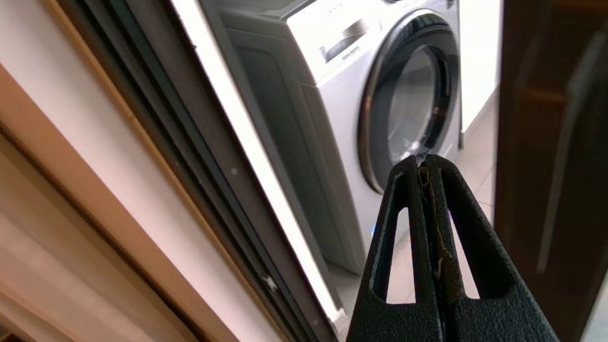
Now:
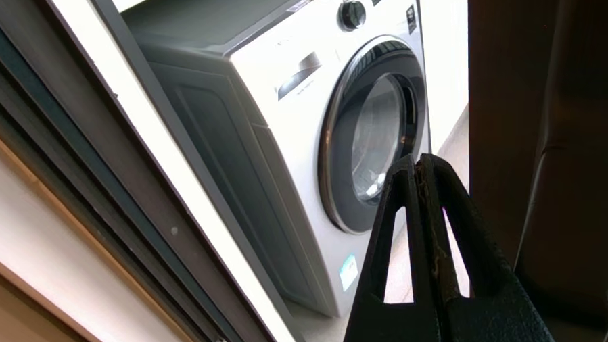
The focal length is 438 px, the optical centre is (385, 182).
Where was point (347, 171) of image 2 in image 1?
[384, 136]
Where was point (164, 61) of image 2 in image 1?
[229, 25]
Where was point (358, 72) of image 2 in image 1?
[397, 44]
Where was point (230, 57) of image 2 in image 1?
[286, 21]
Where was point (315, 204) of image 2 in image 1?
[353, 164]
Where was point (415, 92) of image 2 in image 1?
[450, 67]
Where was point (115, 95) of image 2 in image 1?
[195, 47]
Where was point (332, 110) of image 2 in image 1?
[372, 78]
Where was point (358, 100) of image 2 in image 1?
[396, 70]
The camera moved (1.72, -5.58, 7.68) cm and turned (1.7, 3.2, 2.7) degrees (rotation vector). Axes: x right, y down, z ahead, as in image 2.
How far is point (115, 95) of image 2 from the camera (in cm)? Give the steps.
Match in image 1: (195, 47)
Lens distortion: small
Without the rotation = (195, 47) rotated by (-1.7, -3.2, -2.7) degrees = (161, 68)
Disparity in x = 161 - 115 = 46 px
Pixels from centre = 161 - 385 = -224 px
Depth = (focal length * move right - pixels from centre * move ahead) / disparity = (438 * 1.72 - (-224) * 7.68) / 46 = (753.36 - (-1720.32)) / 46 = 2473.68 / 46 = 53.8 cm
